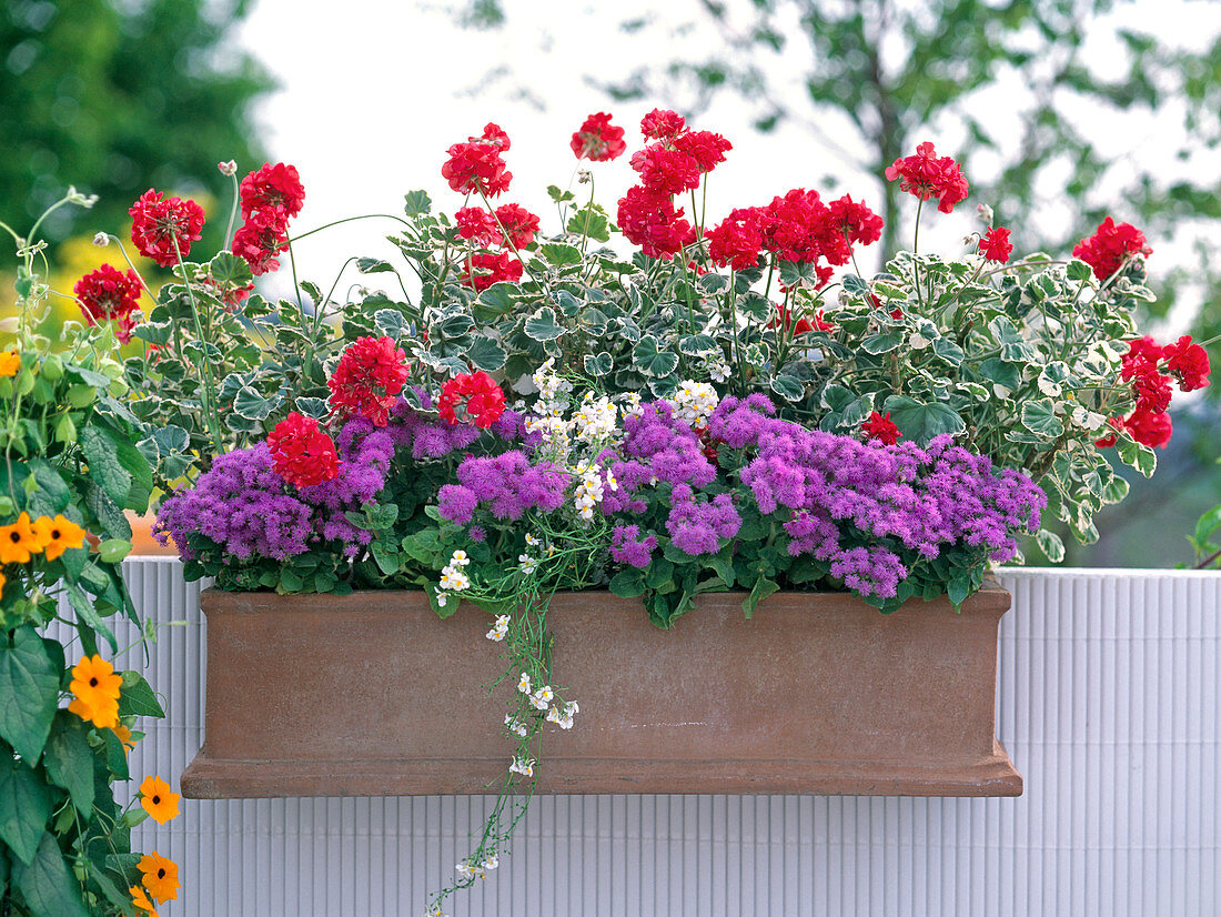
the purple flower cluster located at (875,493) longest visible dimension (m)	0.3
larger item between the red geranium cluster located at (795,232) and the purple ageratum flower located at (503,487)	red geranium cluster
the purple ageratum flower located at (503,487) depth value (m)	1.2
